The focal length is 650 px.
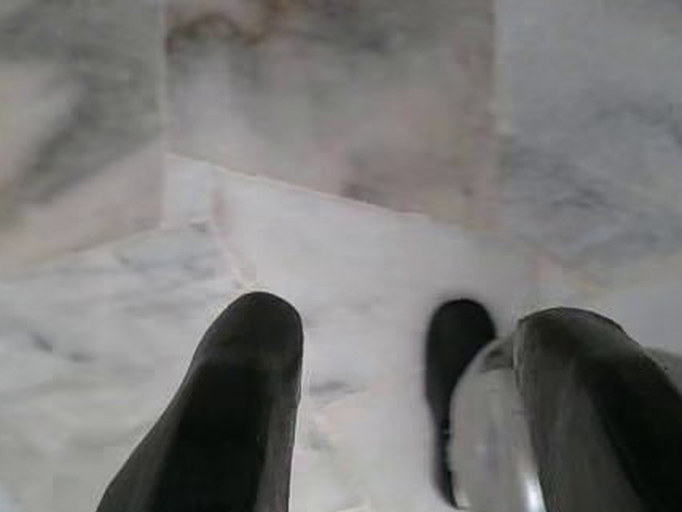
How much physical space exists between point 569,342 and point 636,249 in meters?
0.574

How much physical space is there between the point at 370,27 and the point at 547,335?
567 mm

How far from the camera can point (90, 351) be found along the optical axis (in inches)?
25.46

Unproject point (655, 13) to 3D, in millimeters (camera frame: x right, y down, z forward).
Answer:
(289, -223, 598)

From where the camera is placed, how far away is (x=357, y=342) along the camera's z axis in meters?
0.622

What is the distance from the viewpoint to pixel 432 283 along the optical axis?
2.021 feet

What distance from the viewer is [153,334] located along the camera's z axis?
2.101ft

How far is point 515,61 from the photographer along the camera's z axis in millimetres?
607

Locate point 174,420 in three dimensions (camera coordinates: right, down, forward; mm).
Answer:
(-17, 17, 67)

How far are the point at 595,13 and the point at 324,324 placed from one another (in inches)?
15.10

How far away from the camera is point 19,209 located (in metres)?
0.647

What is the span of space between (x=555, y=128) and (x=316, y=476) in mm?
404

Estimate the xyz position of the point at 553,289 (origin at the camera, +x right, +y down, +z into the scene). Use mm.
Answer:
(202, 32, 609)

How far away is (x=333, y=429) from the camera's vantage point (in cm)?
62.6

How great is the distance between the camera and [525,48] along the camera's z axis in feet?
1.989

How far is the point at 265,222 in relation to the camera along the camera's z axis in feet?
2.059

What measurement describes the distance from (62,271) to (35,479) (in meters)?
0.215

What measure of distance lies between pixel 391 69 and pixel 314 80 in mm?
72
